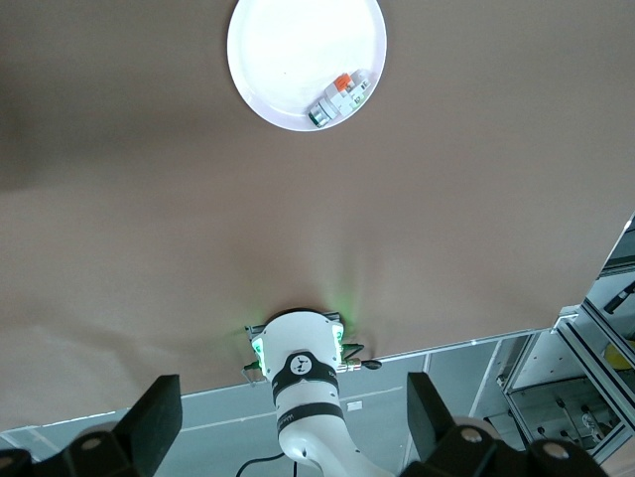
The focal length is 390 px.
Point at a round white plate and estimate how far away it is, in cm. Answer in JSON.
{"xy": [290, 47], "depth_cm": 44.9}
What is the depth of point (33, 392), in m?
0.784
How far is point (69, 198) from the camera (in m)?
0.525
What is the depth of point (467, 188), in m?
0.629
